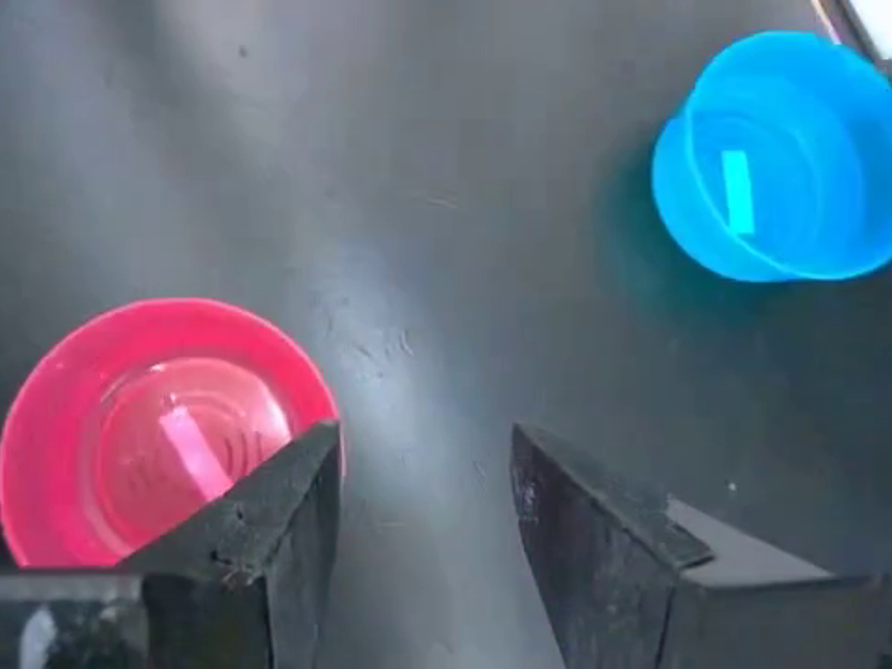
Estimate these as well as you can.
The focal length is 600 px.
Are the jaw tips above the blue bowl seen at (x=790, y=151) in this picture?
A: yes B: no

B

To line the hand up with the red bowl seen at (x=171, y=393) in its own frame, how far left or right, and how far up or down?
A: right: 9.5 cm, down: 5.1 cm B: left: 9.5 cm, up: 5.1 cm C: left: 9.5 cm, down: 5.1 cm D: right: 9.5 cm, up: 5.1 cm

C

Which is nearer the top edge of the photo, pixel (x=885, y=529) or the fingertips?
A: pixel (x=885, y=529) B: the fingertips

B

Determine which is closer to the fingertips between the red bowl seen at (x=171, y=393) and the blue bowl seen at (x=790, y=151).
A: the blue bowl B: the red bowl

B

